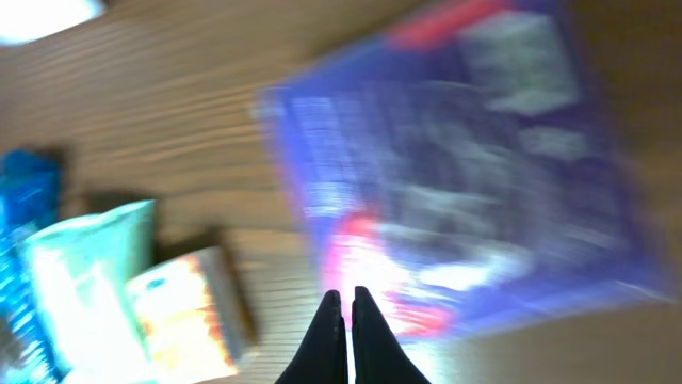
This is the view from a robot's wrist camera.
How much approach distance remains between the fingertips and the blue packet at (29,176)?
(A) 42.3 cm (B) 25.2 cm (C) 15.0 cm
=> (C)
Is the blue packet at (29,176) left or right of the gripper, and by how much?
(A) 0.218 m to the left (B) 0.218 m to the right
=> (A)
